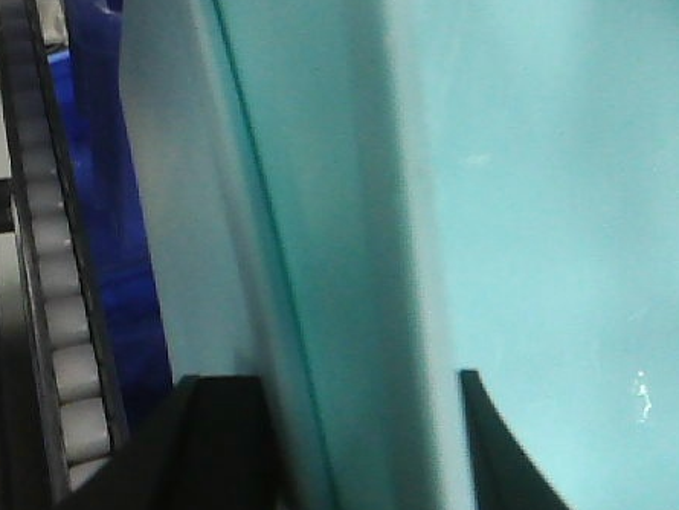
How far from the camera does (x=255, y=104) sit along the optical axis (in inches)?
3.83

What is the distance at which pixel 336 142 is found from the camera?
0.08m

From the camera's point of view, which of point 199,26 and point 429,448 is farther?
point 199,26

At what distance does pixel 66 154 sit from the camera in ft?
1.67

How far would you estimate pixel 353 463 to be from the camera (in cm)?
8.7

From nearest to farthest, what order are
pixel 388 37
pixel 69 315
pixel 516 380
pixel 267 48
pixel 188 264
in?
pixel 388 37 → pixel 267 48 → pixel 188 264 → pixel 516 380 → pixel 69 315

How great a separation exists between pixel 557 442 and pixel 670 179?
0.08m

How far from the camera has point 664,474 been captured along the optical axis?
0.23m

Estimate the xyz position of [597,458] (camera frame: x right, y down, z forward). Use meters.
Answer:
(0.070, 0.055, 0.215)

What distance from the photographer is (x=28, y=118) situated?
21.16 inches

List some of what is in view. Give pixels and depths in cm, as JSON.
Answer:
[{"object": "roller track", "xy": [46, 222], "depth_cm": 47.2}, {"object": "pale teal-looking bin wall", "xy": [305, 254], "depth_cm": 8.9}]

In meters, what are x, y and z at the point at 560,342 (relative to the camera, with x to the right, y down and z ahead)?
(0.058, 0.023, 0.202)

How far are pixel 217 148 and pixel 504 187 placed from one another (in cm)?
10.2

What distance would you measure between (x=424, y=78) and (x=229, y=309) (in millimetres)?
82

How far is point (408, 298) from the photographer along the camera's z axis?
2.76 inches

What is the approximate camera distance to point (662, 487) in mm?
226

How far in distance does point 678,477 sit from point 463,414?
6.40 inches

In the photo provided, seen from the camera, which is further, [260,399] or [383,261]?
[260,399]
